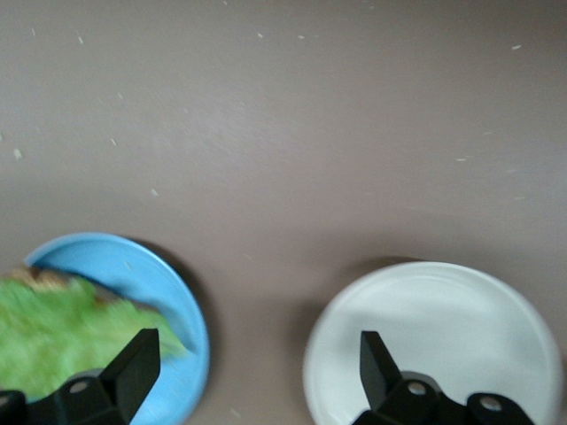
Input: To center the blue plate at (111,260) on the gripper's axis, what sideways and vertical motion is required? Use millimetres.
Output: The horizontal and vertical correction to target the blue plate at (111,260) is 147 mm left and 0 mm up.
Input: How far back from the lens is the blue plate at (111,260)? Use millimetres.
Output: In camera coordinates, the blue plate at (111,260) has a depth of 311 mm.
